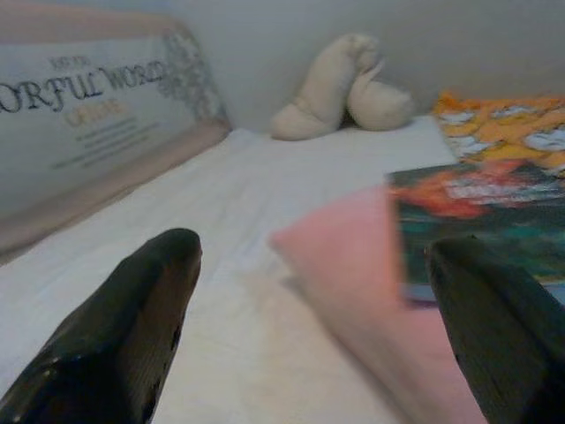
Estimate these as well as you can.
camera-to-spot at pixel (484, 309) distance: 2.9 inches
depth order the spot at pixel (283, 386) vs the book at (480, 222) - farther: the spot at pixel (283, 386)
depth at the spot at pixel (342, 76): 44.6 inches
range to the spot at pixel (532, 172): 12.5 inches
